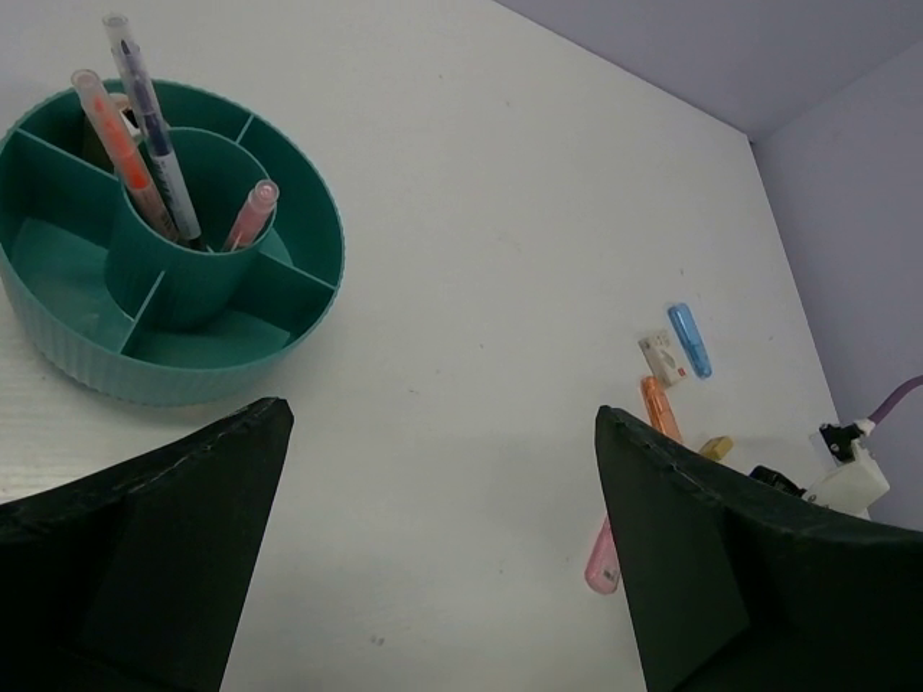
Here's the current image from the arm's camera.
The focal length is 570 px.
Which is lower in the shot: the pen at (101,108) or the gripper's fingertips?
the gripper's fingertips
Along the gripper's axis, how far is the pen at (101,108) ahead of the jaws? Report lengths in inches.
3.8 inches
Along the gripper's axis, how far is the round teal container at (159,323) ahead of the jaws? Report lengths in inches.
4.3 inches
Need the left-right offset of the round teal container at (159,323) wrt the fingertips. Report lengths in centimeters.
14.9 centimeters to the left
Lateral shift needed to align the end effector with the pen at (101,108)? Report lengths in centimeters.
11.3 centimeters to the left
